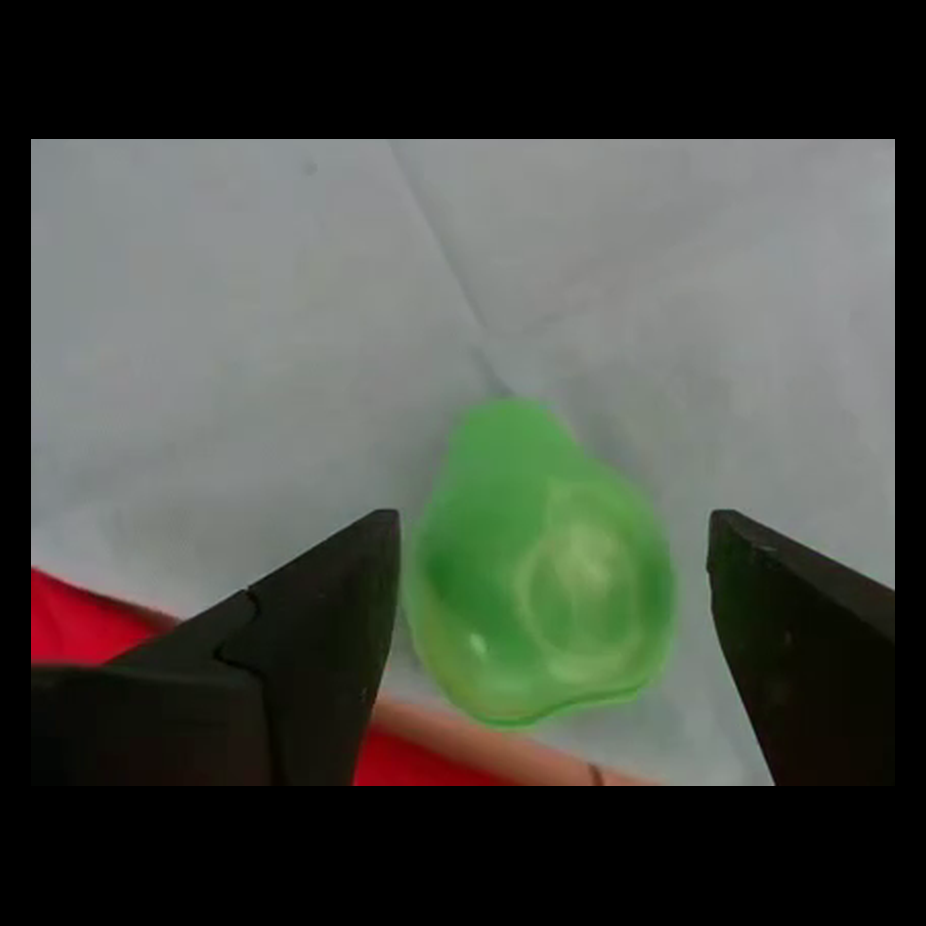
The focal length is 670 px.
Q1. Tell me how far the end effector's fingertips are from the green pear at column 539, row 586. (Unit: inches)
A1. about 0.5 inches

